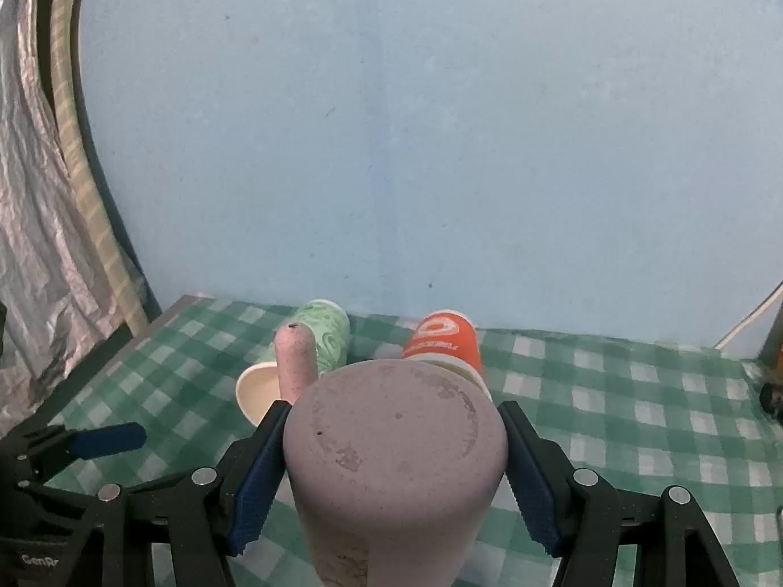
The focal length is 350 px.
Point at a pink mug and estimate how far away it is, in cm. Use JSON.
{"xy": [392, 484], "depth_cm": 7.9}
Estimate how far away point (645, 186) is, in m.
0.26
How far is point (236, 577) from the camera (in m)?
0.18
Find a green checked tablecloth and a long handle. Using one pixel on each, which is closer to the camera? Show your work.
Green checked tablecloth: pixel (637, 421), depth ≈ 26.3 cm
Long handle: pixel (295, 365), depth ≈ 14.9 cm
Compare the depths: 14.9 < 26.3
Answer: long handle
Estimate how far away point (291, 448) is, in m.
0.09
